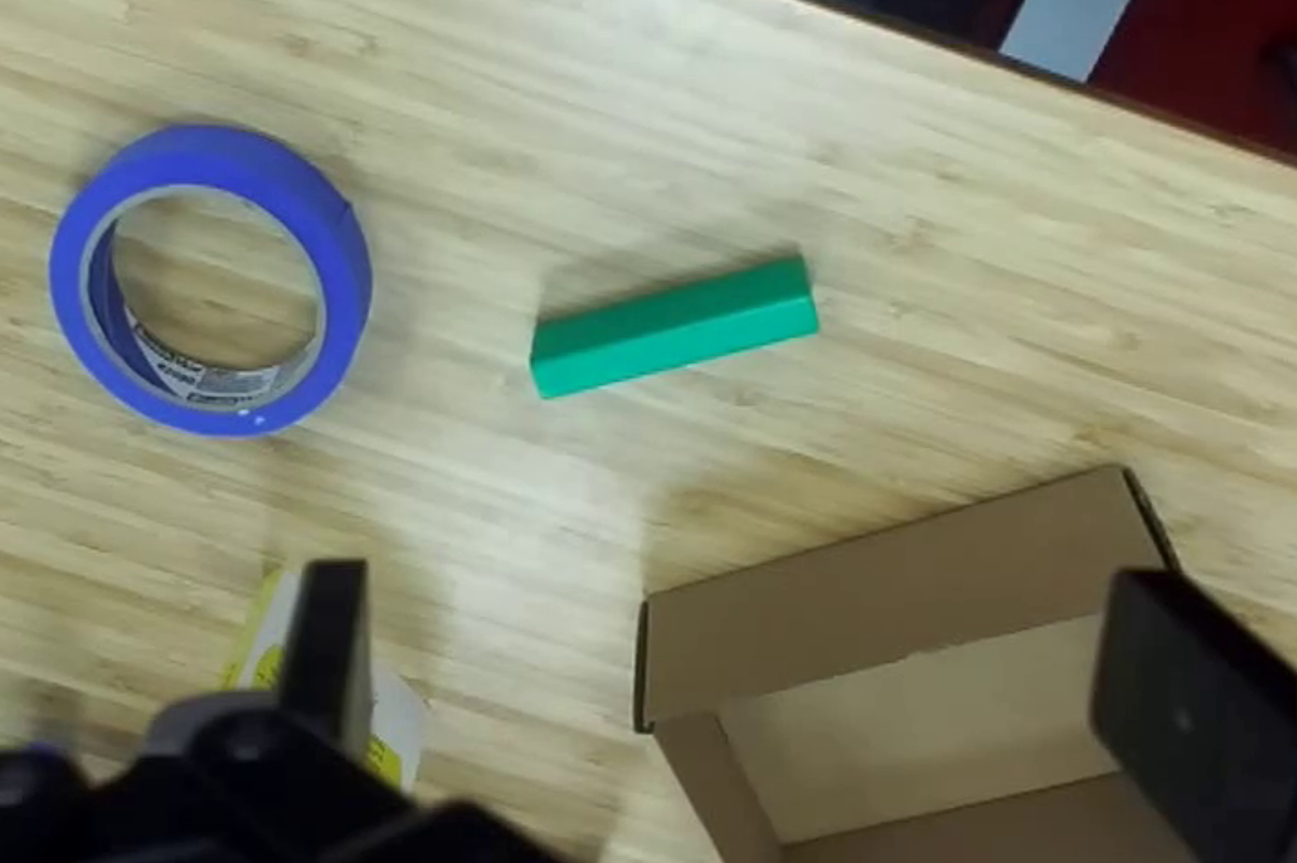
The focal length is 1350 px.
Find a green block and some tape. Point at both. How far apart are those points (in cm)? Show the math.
Green block: pixel (741, 309), depth ≈ 41.5 cm
Tape: pixel (193, 158), depth ≈ 41.1 cm
Offset in the image plane ≈ 17.4 cm
Depth offset = 41.5 - 41.1 = 0.4 cm
Distance = sqrt(offset in the image plane^2 + depth offset^2) = sqrt(17.4^2 + 0.4^2) = 17.4 cm
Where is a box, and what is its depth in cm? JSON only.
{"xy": [945, 612], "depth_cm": 42.6}
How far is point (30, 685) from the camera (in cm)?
57.7
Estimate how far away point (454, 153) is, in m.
0.428
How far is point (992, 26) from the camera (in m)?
1.181
